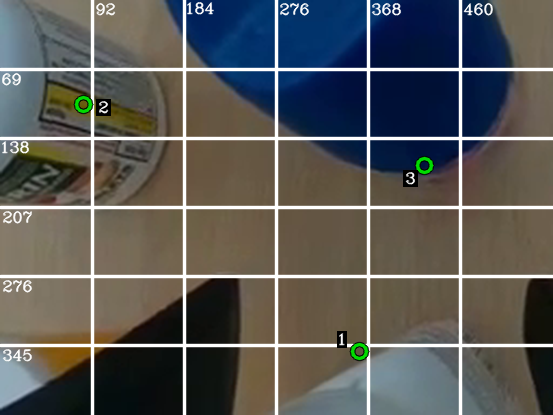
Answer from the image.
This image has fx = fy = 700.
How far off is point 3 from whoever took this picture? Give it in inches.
Point 3 has a depth from the camera of 4.6 in.
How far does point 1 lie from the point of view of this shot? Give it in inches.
The range from the camera to point 1 is 7.3 in.
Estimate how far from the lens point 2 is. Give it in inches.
The distance from the camera to point 2 is 6.7 in.
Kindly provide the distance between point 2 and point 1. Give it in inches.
The real-world distance between point 2 and point 1 is approximately 3.7 in.
